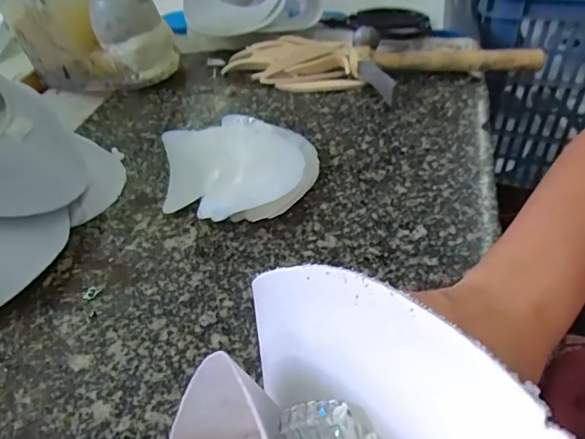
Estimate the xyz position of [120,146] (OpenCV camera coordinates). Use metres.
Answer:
(-0.160, -0.068, 0.421)

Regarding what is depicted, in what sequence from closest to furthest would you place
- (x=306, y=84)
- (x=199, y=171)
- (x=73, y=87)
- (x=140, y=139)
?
(x=199, y=171), (x=140, y=139), (x=306, y=84), (x=73, y=87)

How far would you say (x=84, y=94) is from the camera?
53.6 cm

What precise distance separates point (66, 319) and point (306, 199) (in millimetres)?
185

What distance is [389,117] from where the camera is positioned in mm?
434

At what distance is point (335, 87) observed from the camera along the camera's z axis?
479 millimetres

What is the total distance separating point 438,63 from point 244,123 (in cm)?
21.1

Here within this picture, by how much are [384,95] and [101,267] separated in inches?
11.87

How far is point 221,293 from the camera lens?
29.4 centimetres

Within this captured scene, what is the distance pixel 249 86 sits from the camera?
49.3cm

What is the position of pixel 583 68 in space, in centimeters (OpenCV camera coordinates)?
(39.4, -20.6, 66.1)

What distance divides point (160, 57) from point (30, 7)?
14.5 cm

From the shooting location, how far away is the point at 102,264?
31.6cm

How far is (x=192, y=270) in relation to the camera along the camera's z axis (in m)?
0.309

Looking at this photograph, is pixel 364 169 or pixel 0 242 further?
pixel 364 169

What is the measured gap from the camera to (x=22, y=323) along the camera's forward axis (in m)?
0.283

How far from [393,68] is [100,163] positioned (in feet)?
0.977

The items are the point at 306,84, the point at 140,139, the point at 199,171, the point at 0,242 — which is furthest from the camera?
the point at 306,84

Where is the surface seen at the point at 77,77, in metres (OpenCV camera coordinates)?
(-0.249, -0.164, 0.520)

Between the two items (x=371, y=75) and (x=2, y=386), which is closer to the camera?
(x=2, y=386)

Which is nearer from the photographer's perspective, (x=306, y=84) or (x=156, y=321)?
(x=156, y=321)

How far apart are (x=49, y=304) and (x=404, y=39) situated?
0.488 metres

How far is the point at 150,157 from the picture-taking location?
40.6cm
